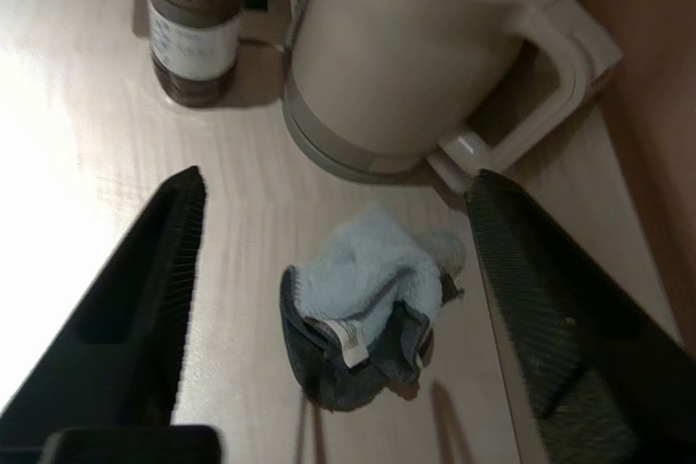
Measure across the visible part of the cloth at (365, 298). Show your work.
True size: about 12.9 cm
Opposite edges: (315, 403), (400, 225)
Size in the image = sqrt((400 - 315)^2 + (403 - 225)^2) = 197 px
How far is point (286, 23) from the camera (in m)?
0.455
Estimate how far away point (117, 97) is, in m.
0.399
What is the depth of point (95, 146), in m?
0.380
